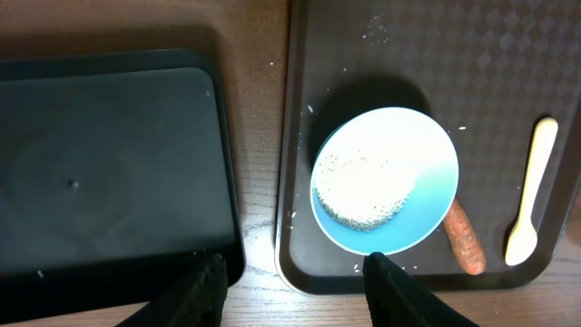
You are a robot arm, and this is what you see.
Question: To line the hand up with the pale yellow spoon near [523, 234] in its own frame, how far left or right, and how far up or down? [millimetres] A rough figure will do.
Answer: right by 242 / down by 129

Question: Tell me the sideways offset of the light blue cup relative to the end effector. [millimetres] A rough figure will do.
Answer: right by 88

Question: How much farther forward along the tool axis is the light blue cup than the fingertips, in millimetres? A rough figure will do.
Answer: 163

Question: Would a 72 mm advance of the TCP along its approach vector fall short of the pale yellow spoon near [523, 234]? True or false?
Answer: true

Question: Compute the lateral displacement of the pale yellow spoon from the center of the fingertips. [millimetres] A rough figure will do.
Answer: right by 242

